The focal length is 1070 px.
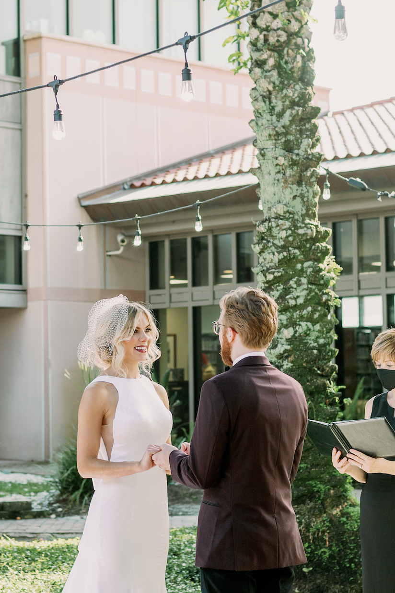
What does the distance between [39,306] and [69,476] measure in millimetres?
5759

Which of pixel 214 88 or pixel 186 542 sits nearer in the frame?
pixel 186 542

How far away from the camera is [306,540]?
8094mm

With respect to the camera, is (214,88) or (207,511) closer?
(207,511)

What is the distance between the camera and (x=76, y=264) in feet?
62.5

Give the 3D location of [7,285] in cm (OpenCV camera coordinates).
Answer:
(-335, -20, 1876)

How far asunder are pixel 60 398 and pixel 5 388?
4.02 feet

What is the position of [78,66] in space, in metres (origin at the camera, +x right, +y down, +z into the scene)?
(-2.12, -4.12, 19.00)

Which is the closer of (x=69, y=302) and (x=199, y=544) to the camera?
(x=199, y=544)

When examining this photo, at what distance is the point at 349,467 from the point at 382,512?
28 cm

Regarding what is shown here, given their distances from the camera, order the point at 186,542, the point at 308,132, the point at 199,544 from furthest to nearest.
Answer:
1. the point at 186,542
2. the point at 308,132
3. the point at 199,544

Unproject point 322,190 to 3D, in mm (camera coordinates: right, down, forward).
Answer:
(1791, -1516, 15441)

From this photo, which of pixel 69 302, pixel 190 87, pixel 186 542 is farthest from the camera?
pixel 69 302

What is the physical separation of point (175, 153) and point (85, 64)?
2.62 meters

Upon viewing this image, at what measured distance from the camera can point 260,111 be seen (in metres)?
8.41

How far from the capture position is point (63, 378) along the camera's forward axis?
18.8m

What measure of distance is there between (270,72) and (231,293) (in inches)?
166

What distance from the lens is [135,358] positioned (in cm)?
471

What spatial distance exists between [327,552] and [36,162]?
12.2 meters

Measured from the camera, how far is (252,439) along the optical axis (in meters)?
4.10

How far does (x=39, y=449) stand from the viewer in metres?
18.5

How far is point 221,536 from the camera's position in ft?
13.4

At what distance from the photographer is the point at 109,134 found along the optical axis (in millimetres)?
19584
